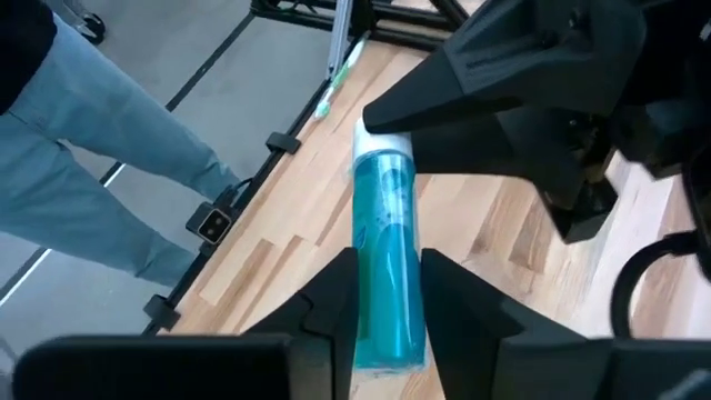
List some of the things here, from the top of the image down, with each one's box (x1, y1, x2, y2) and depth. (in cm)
- black metal frame: [143, 0, 467, 336], 49.3 cm
- green white toothbrush: [313, 34, 368, 120], 58.7 cm
- black clamp: [266, 132, 301, 154], 57.8 cm
- black clamp: [143, 294, 181, 330], 48.8 cm

